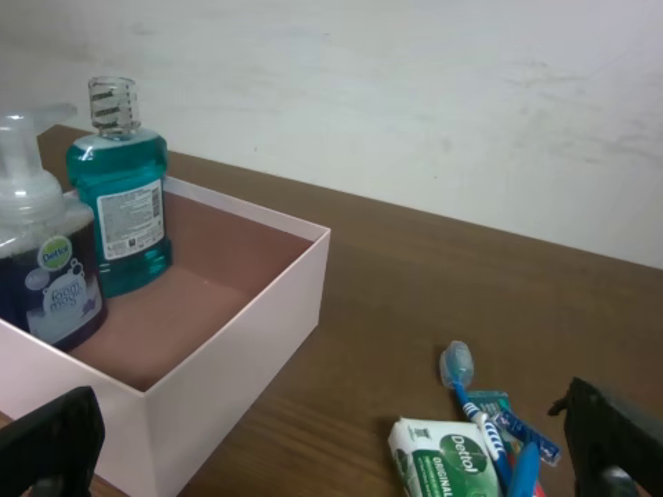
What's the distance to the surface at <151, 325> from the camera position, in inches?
13.9 inches.
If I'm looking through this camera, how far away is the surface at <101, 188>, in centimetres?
32.0 centimetres.
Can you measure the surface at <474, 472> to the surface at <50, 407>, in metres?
0.225 metres.
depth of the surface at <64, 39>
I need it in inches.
26.7 inches.
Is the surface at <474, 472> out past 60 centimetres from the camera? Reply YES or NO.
NO.
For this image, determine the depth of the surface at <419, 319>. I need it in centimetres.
40.8 centimetres.
